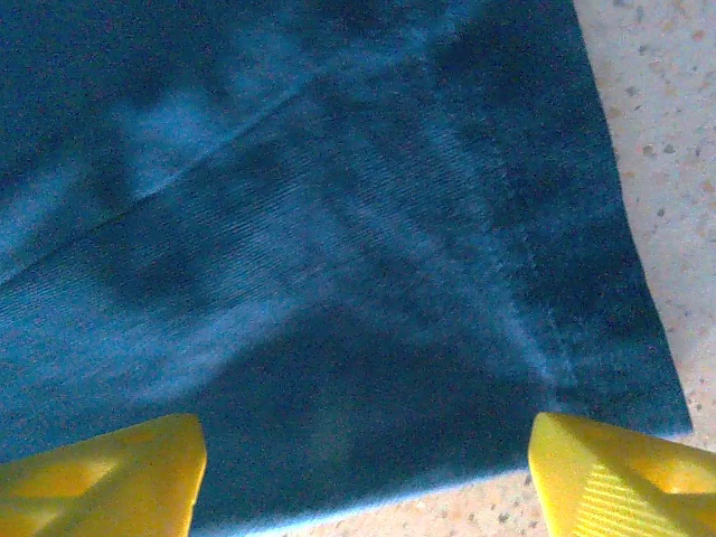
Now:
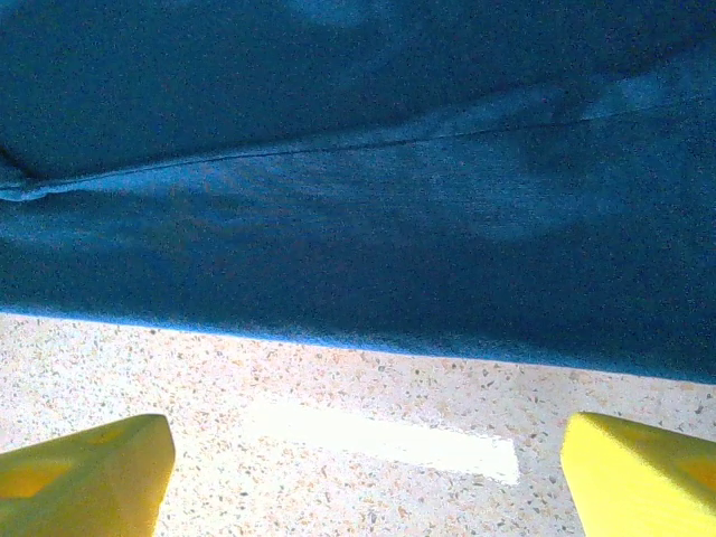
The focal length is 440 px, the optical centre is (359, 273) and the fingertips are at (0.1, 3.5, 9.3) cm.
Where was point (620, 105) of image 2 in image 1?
[177, 157]
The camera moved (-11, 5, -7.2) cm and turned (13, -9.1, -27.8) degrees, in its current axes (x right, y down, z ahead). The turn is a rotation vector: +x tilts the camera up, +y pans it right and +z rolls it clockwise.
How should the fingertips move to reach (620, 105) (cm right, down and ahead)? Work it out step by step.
In image 1: (177, 157)
Lens distortion: small
Without the rotation = (177, 157) rotated by (-13, 9.1, 27.8) degrees = (303, 210)
Parallax in x = 303 - 620 = -317 px
Pixels from centre = 303 - 359 = -56 px
Depth = (focal length × move right - pixels from centre × move ahead) / parallax = (440 × (-11) - (-56) × (-7.2)) / (-317) = (-4840 - 403.2) / (-317) = -5243.2 / (-317) = 16.5 cm
Right of the camera ≈ 9.9 cm
Down from the camera ≈ -6.4 cm
From the fingertips = (right, down, depth) - fingertips = (9.9, -6.4, 16.5) - (0.1, 3.5, 9.3) = (9.8, -9.9, 7.2) cm
Is that point where the fingertips would close? no
